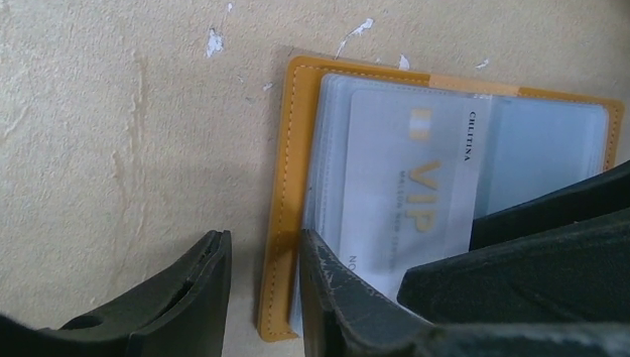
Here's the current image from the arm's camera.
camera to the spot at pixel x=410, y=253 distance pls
16.4 centimetres
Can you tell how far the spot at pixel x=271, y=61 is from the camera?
14.6 centimetres
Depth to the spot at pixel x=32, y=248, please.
12.9 centimetres
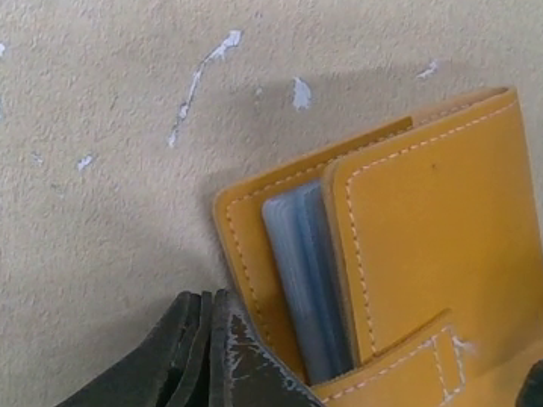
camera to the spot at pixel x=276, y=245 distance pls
14.5 centimetres
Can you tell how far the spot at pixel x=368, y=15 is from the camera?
16.1 centimetres
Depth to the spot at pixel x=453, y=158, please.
14.3 centimetres
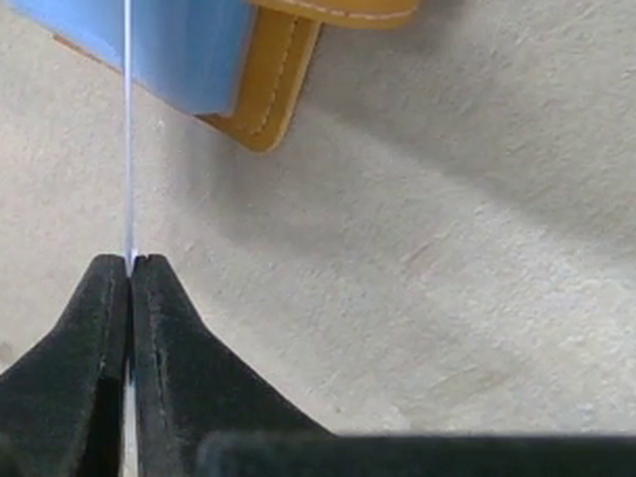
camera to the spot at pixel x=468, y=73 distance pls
15.9 centimetres
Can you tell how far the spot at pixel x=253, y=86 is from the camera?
17.1 centimetres
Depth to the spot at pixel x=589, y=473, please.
3.7 centimetres
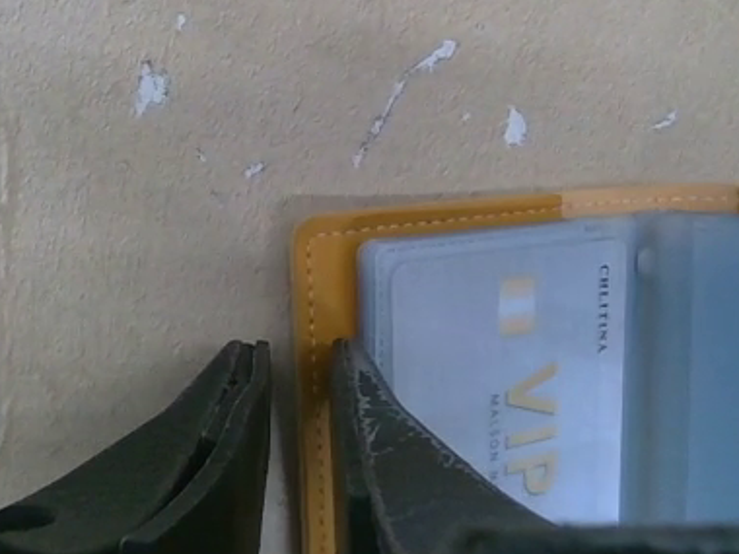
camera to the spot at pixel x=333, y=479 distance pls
15.0 centimetres
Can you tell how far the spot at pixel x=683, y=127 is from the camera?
18.0 centimetres
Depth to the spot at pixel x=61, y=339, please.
14.1 centimetres
